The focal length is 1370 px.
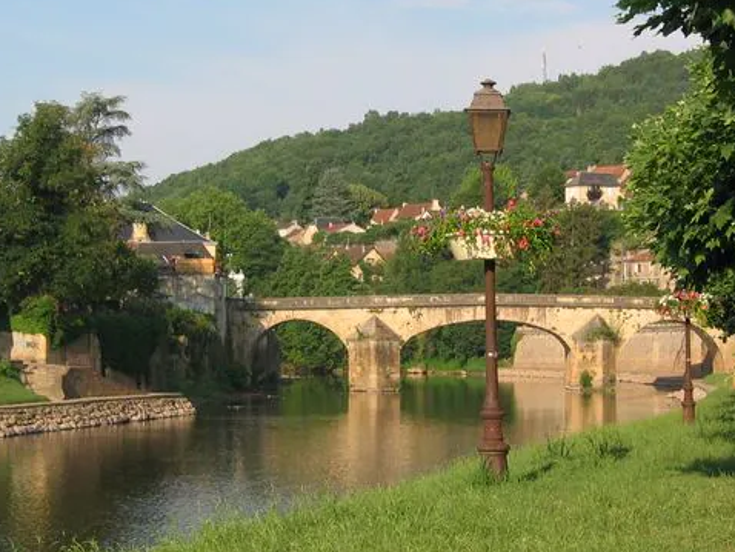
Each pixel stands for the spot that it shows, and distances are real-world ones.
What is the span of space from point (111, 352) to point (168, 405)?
4.18 metres

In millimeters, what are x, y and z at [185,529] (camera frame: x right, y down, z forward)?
(-2972, 4145, 22756)

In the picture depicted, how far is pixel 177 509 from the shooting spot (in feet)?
90.6

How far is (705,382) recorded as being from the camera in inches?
2802

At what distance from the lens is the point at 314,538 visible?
1096 centimetres

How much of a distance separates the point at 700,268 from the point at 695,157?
164 cm

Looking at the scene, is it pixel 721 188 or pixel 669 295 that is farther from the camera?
pixel 669 295

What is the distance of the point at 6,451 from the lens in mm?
40972

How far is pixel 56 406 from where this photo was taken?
4899 cm

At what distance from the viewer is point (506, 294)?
78529 mm

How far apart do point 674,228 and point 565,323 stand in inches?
2302

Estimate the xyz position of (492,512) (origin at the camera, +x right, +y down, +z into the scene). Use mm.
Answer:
(1057, 1993, 11575)

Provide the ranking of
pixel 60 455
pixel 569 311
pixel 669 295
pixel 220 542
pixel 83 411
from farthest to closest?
pixel 569 311 → pixel 83 411 → pixel 60 455 → pixel 669 295 → pixel 220 542

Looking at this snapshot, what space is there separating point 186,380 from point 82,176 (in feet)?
52.4

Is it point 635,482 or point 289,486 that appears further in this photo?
point 289,486

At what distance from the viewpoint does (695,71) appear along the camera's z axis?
2223cm

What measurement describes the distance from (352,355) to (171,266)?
11.6 m

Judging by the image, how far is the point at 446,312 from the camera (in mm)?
79739

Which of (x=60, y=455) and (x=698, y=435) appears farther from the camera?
(x=60, y=455)

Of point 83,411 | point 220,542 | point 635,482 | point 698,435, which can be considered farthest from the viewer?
point 83,411

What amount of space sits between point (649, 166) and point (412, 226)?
848cm

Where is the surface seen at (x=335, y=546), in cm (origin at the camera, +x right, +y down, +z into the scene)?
(-23, 200, 1022)

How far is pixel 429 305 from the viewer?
79836mm
